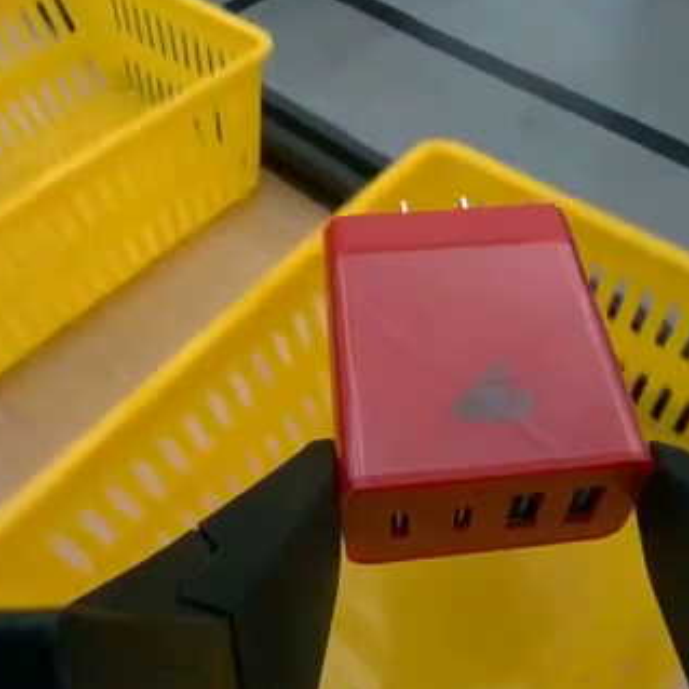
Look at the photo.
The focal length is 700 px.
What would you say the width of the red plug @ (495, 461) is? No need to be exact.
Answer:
44 mm.
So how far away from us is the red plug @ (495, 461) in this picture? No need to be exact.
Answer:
99 mm.
